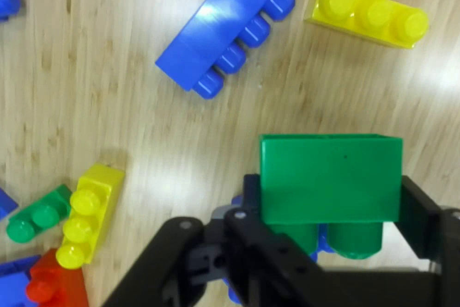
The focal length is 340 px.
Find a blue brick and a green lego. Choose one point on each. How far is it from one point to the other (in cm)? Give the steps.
Blue brick: at (203, 48), depth ≈ 29.1 cm
Green lego: at (41, 216), depth ≈ 33.1 cm
Offset in the image plane ≈ 22.4 cm
Depth offset = 33.1 − 29.1 = 4.0 cm
Total distance = √(offset in the image plane² + depth offset²) = √(22.4² + 4.0²) = 22.8 cm
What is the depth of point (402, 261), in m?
0.411
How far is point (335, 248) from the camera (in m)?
0.155
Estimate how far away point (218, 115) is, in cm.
34.5
